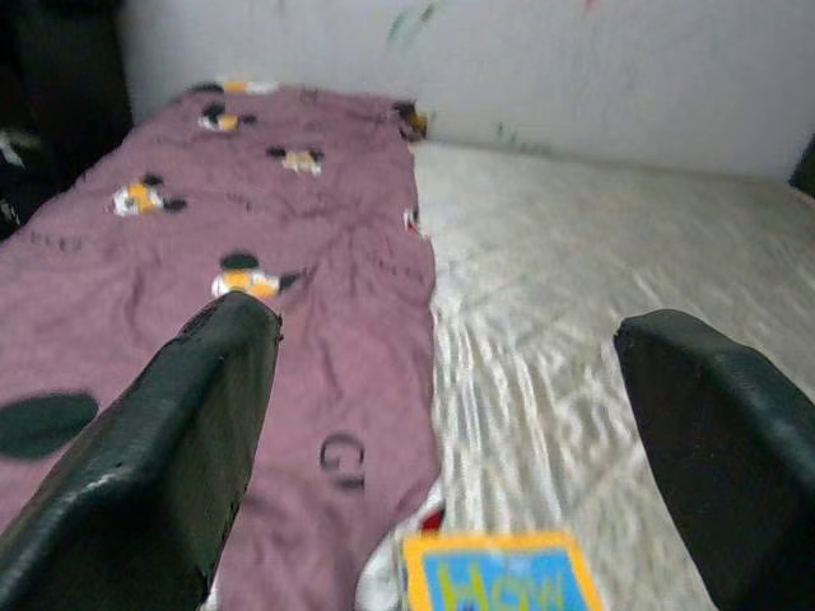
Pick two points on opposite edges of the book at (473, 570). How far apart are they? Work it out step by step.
Actual span: about 16.5 cm
Endpoints: (406, 570), (591, 570)
Span in the image = 591 - 406 = 185 px
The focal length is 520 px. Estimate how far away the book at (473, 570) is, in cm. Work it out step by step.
Depth = focal length * actual span / span in the image = 520 * 16.5 / 185 = 46.4 cm
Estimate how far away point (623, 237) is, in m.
1.065
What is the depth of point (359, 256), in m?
0.820
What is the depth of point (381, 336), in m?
0.650
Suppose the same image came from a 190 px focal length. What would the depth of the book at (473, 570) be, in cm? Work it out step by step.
Depth = focal length * actual span / span in the image = 190 * 16.5 / 185 = 16.9 cm
